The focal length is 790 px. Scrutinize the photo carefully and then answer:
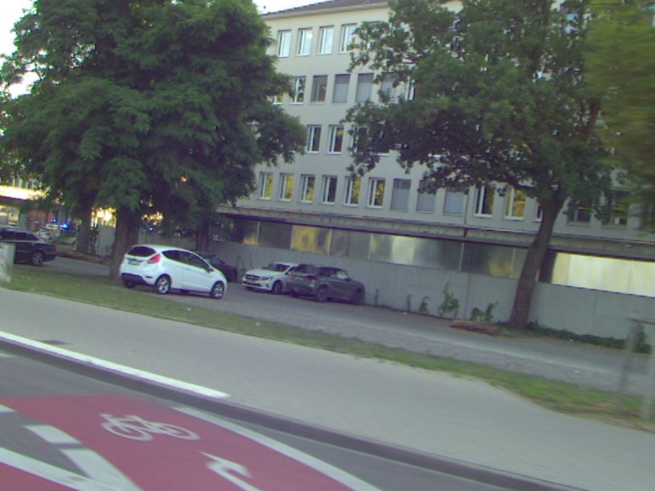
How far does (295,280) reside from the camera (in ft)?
114

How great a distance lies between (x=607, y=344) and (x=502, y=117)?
10118 mm

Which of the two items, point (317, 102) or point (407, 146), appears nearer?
point (407, 146)

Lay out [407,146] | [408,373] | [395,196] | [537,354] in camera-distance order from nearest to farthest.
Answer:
[408,373] → [537,354] → [407,146] → [395,196]

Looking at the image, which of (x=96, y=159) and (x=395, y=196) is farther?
(x=395, y=196)

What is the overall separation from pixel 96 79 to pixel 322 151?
27072mm

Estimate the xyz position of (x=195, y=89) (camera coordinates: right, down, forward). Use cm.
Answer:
(-416, -469, 2466)

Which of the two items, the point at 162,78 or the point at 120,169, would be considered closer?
the point at 120,169

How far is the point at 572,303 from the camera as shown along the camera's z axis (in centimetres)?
3280

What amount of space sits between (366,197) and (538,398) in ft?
129

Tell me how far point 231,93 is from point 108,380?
727 inches

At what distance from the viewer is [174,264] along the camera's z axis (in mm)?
24303

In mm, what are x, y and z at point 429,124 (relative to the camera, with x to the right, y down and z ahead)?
(3481, -4033, 27942)

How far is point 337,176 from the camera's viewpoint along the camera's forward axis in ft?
169

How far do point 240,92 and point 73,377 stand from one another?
1832 centimetres

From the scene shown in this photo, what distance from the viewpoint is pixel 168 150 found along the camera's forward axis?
25.5m

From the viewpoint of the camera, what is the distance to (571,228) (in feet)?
141

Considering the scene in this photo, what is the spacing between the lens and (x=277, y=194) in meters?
54.4

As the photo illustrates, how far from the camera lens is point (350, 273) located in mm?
38969

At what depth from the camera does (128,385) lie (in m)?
8.95

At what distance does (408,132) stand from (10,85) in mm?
25744

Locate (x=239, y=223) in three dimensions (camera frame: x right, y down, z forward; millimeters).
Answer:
(-5186, -1220, 45456)

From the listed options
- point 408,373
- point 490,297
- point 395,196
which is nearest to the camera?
point 408,373
